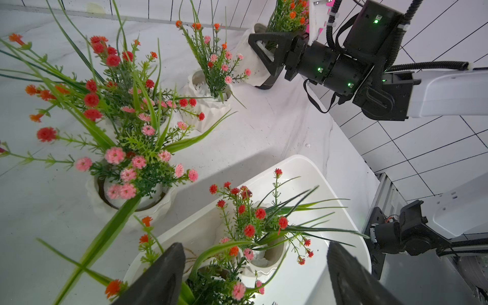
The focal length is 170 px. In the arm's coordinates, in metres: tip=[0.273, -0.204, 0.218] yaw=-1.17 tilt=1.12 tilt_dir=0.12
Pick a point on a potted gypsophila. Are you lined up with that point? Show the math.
Potted gypsophila: at (211, 80)
Where the gripper would land, going straight down: (219, 256)
Error right in the image ≈ -0.024 m
Error up in the image ≈ 0.235 m
Image right, in the arm's axes = (cos(yaw), sin(yaw)) = (cos(-1.17), sin(-1.17)) = (0.390, -0.921)
Image up, in the arm's axes = (-sin(yaw), cos(yaw)) = (0.921, 0.390)
Move = error right × image right + error up × image up = -0.024 × (0.390, -0.921) + 0.235 × (0.921, 0.390) = (0.207, 0.114) m
New position = tip + move = (0.273, -0.204) + (0.207, 0.114) = (0.480, -0.090) m
Length of the move = √(0.207² + 0.114²) = 0.236 m
Lined up (within 0.02 m)? 0.236 ≥ 0.02, so no
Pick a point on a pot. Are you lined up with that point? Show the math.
Pot: at (214, 107)
Where the gripper would land, going straight down: (219, 256)
Error right in the image ≈ -0.006 m
Error up in the image ≈ 0.217 m
Image right, in the arm's axes = (cos(yaw), sin(yaw)) = (cos(-1.17), sin(-1.17)) = (0.390, -0.921)
Image up, in the arm's axes = (-sin(yaw), cos(yaw)) = (0.921, 0.390)
Move = error right × image right + error up × image up = -0.006 × (0.390, -0.921) + 0.217 × (0.921, 0.390) = (0.198, 0.090) m
New position = tip + move = (0.273, -0.204) + (0.198, 0.090) = (0.471, -0.114) m
Length of the move = √(0.198² + 0.090²) = 0.217 m
Lined up (within 0.02 m)? 0.217 ≥ 0.02, so no
